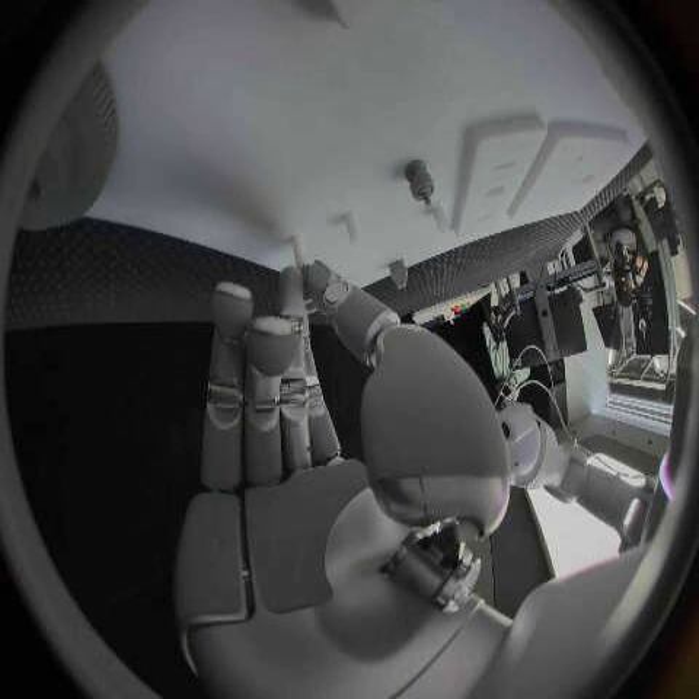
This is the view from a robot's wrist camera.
Prompt: please estimate depth for point x=404, y=175
Response: 9.8 cm

Prompt: Range to point x=251, y=261?
Response: 14.9 cm

Prompt: Which is the far one, point x=248, y=262 or point x=469, y=233?
Response: point x=469, y=233

Prompt: Of the two, point x=364, y=220 and point x=421, y=271, which one is farther back?
Response: point x=421, y=271

Prompt: Depth reading at point x=495, y=207?
Response: 13.1 cm

